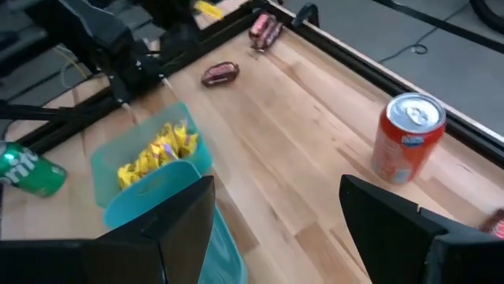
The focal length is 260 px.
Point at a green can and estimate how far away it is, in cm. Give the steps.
Position in the image: (30, 173)
Endpoints: (21, 190), (35, 153)
Apparent size = √((35 - 21)² + (190 - 153)²) = 40 px
True size ≈ 6.6 cm
Depth = focal length × true size / apparent size = 260 × 6.6 / 40 = 42.9 cm
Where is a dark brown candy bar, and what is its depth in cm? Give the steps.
Position in the image: (221, 73)
Endpoints: (201, 78), (239, 68)
Apparent size = √((239 - 201)² + (78 - 68)²) = 39 px
True size ≈ 8.6 cm
Depth = focal length × true size / apparent size = 260 × 8.6 / 39 = 57.3 cm
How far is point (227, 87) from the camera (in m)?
0.547
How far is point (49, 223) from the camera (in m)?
0.463
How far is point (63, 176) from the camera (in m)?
0.502
